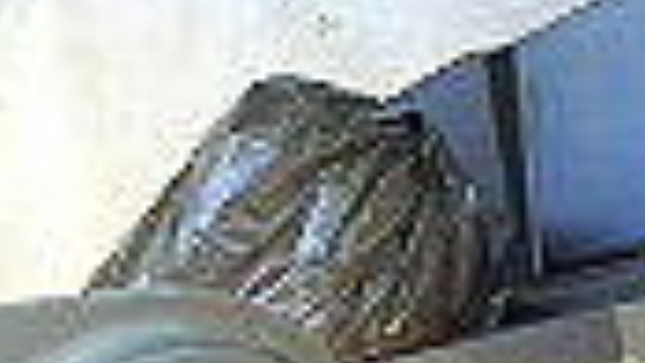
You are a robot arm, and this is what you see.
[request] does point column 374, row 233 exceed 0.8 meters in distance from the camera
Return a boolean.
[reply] False
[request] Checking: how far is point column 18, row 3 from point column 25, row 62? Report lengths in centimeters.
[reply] roughly 20.8 centimeters
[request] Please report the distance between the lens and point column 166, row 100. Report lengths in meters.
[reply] Estimated at 1.604 meters.
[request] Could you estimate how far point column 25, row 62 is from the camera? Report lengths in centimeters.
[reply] Looks like 226.2 centimeters.
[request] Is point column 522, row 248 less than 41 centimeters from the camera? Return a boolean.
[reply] False
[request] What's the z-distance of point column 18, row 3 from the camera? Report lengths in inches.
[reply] Roughly 91.4 inches from the viewpoint.
